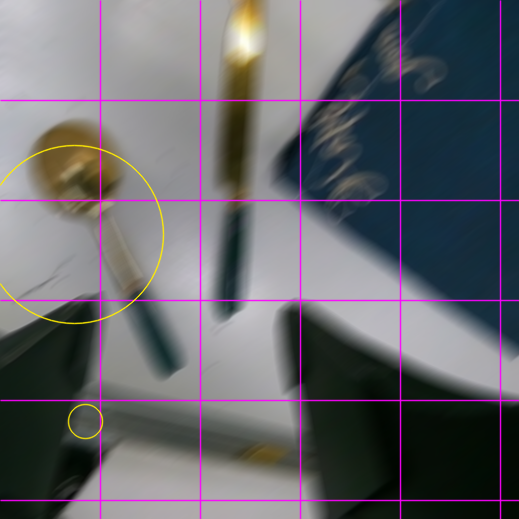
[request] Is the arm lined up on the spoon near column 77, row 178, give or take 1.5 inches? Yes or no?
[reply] no
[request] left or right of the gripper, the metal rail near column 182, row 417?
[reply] left
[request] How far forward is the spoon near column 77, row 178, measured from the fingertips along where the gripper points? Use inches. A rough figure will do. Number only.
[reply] 4
